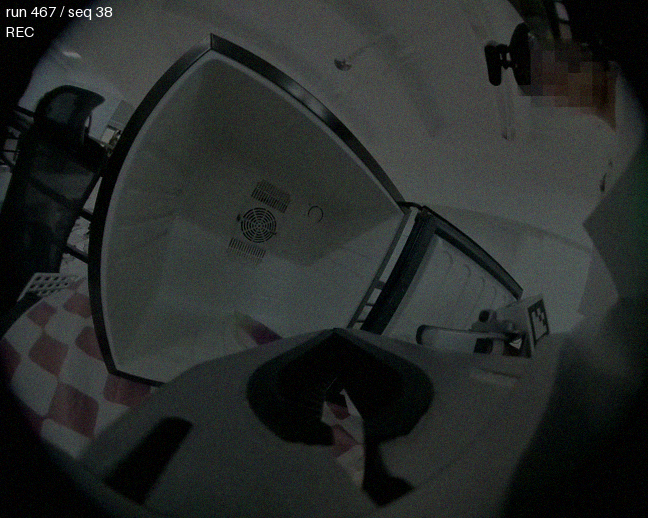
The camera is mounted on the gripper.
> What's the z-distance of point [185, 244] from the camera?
10.6 inches from the camera.
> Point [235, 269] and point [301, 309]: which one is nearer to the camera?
The nearer one is point [235, 269].
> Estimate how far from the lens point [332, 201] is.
Roughly 14.8 inches from the viewpoint.
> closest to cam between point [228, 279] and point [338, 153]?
That would be point [338, 153].
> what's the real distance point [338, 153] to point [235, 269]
Around 13.5 inches, point to point.
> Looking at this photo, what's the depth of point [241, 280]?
About 14.4 inches from the camera.
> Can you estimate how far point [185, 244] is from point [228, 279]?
approx 5.2 inches
